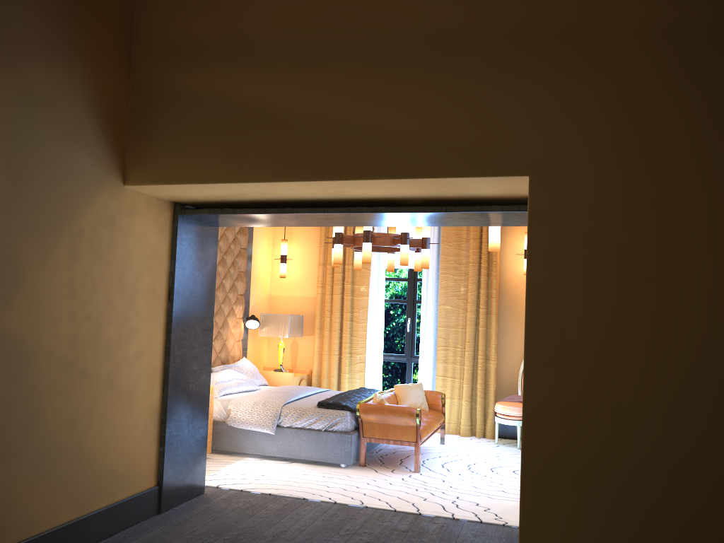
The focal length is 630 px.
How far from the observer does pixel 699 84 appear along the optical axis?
306cm

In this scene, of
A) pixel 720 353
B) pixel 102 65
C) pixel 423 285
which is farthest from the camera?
pixel 423 285

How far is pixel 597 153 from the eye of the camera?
10.4 ft

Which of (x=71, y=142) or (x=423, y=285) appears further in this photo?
(x=423, y=285)

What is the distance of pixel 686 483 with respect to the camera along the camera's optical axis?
297cm

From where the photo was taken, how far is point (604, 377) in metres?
3.10

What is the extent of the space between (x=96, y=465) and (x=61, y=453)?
0.33 metres

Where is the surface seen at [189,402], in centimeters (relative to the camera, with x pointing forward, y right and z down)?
(470, -129, 88)

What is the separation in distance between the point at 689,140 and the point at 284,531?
10.9 feet

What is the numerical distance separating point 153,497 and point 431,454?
127 inches

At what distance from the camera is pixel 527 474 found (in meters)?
3.17

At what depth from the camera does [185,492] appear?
4.67 meters

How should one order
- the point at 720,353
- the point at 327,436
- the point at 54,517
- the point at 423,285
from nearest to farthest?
the point at 720,353 < the point at 54,517 < the point at 327,436 < the point at 423,285

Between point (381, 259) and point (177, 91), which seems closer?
point (177, 91)

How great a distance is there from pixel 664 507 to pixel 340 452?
3.37 metres

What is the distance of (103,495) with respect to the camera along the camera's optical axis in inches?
152

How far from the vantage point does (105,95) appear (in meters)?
3.79

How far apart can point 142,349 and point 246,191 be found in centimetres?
128

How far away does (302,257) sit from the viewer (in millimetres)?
8781

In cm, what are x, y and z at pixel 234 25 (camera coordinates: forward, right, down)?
(382, -78, -158)

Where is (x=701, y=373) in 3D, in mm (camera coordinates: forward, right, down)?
(2976, 1610, 423)

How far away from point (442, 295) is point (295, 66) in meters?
4.79
